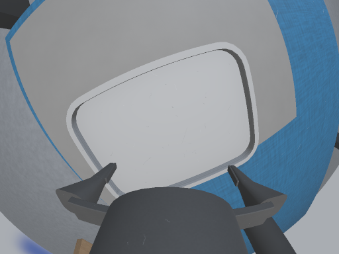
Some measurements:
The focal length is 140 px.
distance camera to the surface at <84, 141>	15.1cm.
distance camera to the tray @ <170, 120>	15.8cm.
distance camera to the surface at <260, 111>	17.3cm.
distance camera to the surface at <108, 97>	14.0cm.
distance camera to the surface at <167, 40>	12.9cm.
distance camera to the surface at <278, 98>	17.0cm.
